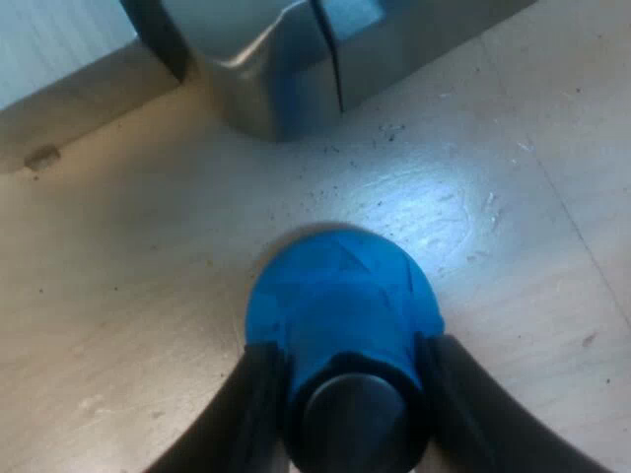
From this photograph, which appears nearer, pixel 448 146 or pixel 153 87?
pixel 153 87

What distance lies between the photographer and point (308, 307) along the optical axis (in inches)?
4.81

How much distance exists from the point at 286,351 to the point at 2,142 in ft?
0.237

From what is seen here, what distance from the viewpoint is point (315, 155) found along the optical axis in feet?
0.523

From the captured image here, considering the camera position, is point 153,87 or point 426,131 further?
point 426,131

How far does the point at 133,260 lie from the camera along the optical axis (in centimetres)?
15.9

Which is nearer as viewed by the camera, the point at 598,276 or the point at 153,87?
the point at 153,87

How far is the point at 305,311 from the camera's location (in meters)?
0.121

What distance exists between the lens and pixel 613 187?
168 millimetres

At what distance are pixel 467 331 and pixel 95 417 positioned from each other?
0.105 m

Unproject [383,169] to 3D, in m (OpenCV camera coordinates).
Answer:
(0.016, -0.022, 0.162)

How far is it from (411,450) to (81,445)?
0.107m

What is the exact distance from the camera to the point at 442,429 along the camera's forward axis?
8.3 centimetres

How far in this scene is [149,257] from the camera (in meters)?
0.159

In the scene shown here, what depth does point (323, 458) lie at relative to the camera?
9.4 cm

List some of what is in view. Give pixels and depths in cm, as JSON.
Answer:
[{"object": "espresso machine", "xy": [296, 69], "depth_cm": 11.0}]

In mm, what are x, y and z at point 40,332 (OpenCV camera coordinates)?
(-74, 21, 159)

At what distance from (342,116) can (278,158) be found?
2.0 centimetres
